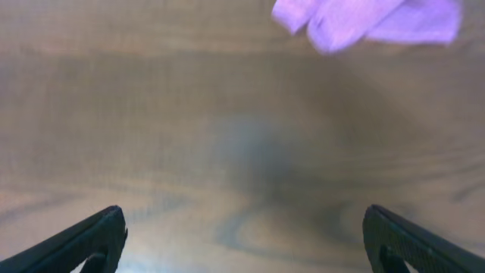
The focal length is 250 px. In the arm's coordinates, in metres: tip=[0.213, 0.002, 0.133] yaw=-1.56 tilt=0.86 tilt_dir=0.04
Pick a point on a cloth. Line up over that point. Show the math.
Cloth: at (395, 21)
Where the gripper would land: (244, 238)
Error right in the image ≈ 0.191 m
Error up in the image ≈ 0.254 m
Image right, in the arm's axes = (cos(yaw), sin(yaw)) = (cos(-1.56), sin(-1.56)) = (0.011, -1.000)
Image up, in the arm's axes = (-sin(yaw), cos(yaw)) = (1.000, 0.011)
Move = error right * image right + error up * image up = 0.191 * (0.011, -1.000) + 0.254 * (1.000, 0.011) = (0.256, -0.188) m
New position = tip + move = (0.213, 0.002) + (0.256, -0.188) = (0.469, -0.186) m
Length of the move = sqrt(0.256^2 + (-0.188)^2) = 0.318 m
Lined up before the move (within 0.02 m)? 0.318 >= 0.02, so no
